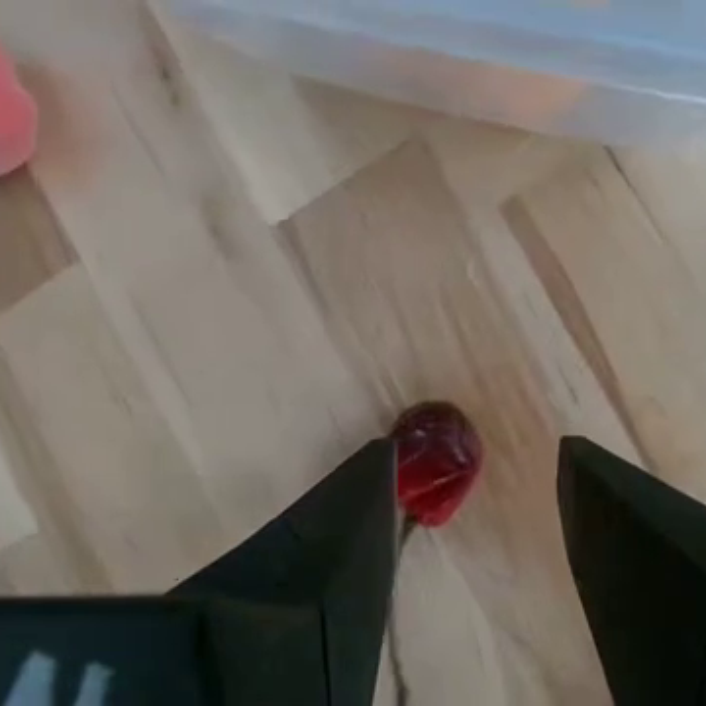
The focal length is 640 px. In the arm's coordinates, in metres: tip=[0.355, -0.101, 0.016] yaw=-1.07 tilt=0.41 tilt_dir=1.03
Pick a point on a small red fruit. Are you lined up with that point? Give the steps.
Small red fruit: at (436, 461)
Spot straight below the gripper: (503, 442)
Gap right in the image ≈ -0.012 m
Gap up in the image ≈ -0.003 m
Image right, in the arm's axes = (cos(yaw), sin(yaw)) = (cos(-1.07), sin(-1.07)) = (0.480, -0.877)
Image up, in the arm's axes = (-sin(yaw), cos(yaw)) = (0.877, 0.480)
Move = gap right × image right + gap up × image up = -0.012 × (0.480, -0.877) + (-0.003) × (0.877, 0.480) = (-0.008, 0.009) m
Goal = tip + move = (0.355, -0.101) + (-0.008, 0.009) = (0.347, -0.092) m
Distance to move = √((-0.008)² + 0.009²) = 0.012 m
Lined up (within 0.02 m)? 0.012 < 0.02, so yes
